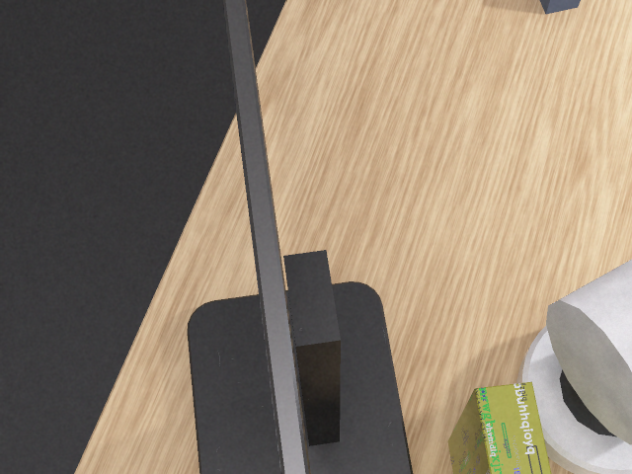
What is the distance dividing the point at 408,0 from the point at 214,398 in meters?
0.448

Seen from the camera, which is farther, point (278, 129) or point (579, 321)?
point (278, 129)

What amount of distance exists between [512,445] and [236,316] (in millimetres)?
292

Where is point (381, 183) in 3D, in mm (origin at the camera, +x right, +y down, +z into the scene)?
(61, -50, 878)

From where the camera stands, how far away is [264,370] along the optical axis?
798mm

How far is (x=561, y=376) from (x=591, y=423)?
0.043 metres

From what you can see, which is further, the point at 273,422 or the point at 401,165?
the point at 401,165

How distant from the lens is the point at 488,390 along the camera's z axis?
0.626 metres

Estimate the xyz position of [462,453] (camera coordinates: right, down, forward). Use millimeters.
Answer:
(109, 162, 709)

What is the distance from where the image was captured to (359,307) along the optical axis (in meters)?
0.819

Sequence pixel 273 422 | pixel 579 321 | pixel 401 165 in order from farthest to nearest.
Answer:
pixel 401 165, pixel 273 422, pixel 579 321

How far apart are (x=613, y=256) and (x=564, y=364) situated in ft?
0.693

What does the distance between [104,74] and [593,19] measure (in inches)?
39.66

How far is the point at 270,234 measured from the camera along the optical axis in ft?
1.028

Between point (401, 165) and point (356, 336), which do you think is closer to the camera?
point (356, 336)

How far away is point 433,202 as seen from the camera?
2.851 feet

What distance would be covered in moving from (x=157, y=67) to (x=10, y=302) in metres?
0.493

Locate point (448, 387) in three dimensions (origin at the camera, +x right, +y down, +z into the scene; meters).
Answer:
(0.112, 0.127, 0.799)

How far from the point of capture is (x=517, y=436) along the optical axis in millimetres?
613

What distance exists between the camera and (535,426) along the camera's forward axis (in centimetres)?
61.5

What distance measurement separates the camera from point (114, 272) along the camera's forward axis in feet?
5.088

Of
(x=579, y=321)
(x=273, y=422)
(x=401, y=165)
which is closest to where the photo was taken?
(x=579, y=321)

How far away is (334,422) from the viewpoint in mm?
706
